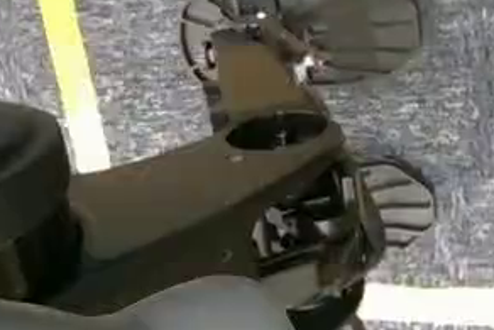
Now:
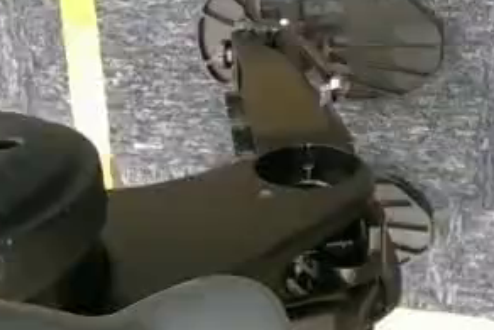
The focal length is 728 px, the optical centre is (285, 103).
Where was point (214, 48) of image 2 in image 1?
[196, 50]
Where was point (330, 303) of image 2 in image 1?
[309, 255]
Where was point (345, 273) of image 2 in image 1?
[323, 225]
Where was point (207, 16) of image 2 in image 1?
[187, 21]
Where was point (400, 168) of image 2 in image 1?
[395, 148]
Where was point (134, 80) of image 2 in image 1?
[125, 95]
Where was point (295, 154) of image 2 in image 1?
[267, 124]
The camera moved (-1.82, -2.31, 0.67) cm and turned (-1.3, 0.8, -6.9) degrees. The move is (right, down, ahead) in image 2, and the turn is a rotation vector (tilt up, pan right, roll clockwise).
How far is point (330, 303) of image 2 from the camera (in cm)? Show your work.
In image 1: (309, 255)
Lens distortion: small
With the camera's turn undone = (309, 255) rotated by (1.3, -0.8, 6.9) degrees = (281, 239)
Parallax in y = 239 - 303 = -64 px
Pixels from centre = 239 - 103 = 136 px
Depth = (focal length × move down - pixels from centre × move ahead) / parallax = (728 × (-2.31) - 136 × 0.67) / (-64) = (-1681.68 - 91.12) / (-64) = -1772.8 / (-64) = 27.7 cm
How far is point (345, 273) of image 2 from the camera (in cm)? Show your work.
In image 1: (323, 225)
Lens distortion: small
With the camera's turn undone = (323, 225) rotated by (1.3, -0.8, 6.9) degrees = (299, 211)
Parallax in y = 211 - 273 = -62 px
Pixels from centre = 211 - 103 = 108 px
Depth = (focal length × move down - pixels from centre × move ahead) / parallax = (728 × (-2.31) - 108 × 0.67) / (-62) = (-1681.68 - 72.36) / (-62) = -1754.04 / (-62) = 28.3 cm
